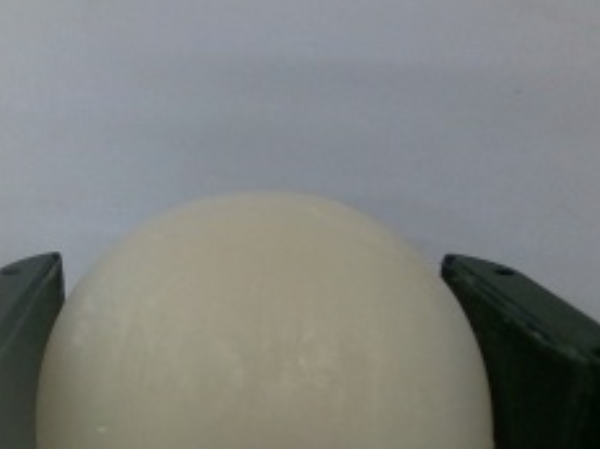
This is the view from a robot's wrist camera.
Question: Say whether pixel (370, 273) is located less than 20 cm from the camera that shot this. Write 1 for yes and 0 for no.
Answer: 1

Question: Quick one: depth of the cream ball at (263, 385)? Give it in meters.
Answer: 0.065 m, roughly.

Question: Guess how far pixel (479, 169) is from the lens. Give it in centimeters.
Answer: I'd estimate 14.2 cm.

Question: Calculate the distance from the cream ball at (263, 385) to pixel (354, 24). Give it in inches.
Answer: The distance is about 4.9 in.

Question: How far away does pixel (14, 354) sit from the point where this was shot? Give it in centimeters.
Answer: 6.8 cm, roughly.

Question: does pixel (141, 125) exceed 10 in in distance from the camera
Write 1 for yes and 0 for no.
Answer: 0

